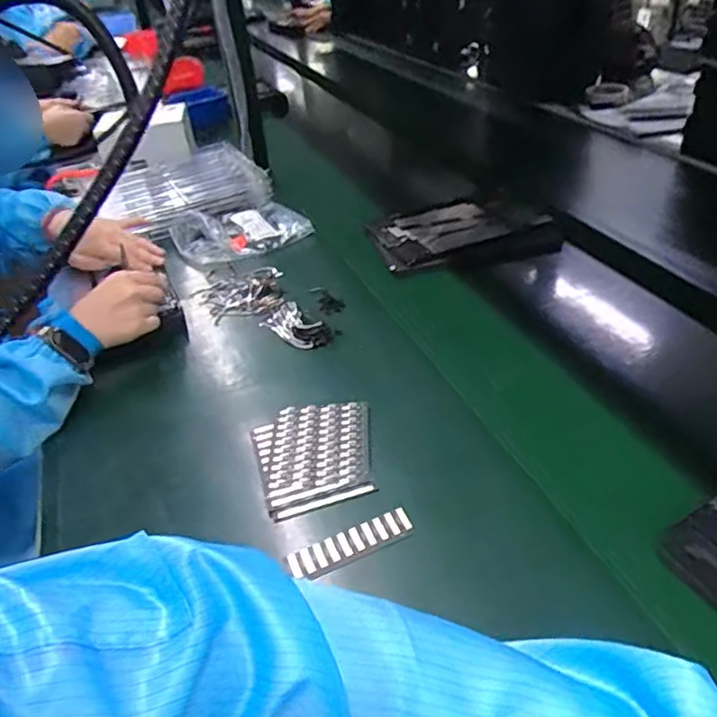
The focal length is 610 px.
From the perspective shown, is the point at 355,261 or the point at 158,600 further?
the point at 355,261

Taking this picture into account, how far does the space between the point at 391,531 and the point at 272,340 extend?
0.977 ft

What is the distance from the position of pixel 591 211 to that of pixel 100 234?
88.4 cm

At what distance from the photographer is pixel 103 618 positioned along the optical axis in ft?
0.811

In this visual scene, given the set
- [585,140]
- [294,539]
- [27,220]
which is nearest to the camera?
[294,539]

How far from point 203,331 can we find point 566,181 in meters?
0.857

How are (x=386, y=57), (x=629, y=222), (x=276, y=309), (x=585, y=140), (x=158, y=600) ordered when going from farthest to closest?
(x=386, y=57) > (x=585, y=140) > (x=629, y=222) > (x=276, y=309) > (x=158, y=600)

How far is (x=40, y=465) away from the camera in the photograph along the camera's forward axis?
1.925 ft

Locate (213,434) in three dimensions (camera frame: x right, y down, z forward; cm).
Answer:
(-14.2, 7.5, 59.6)

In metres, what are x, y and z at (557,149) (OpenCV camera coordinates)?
(0.426, -0.447, 1.301)

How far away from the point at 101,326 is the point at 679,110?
1.144 metres

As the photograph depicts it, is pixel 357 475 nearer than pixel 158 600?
No

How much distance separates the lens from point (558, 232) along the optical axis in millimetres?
830

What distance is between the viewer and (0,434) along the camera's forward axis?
564 mm

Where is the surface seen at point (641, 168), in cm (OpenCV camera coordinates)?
(52.3, -35.0, 112.0)

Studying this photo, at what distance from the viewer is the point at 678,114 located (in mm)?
1185

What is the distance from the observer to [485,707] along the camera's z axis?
27.3 centimetres

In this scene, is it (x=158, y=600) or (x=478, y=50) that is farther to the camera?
(x=478, y=50)

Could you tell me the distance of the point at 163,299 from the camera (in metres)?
0.713

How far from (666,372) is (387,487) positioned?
18.10 inches

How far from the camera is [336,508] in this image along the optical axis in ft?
1.617

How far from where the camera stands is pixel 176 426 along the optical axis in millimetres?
616

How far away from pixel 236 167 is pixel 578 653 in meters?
0.903
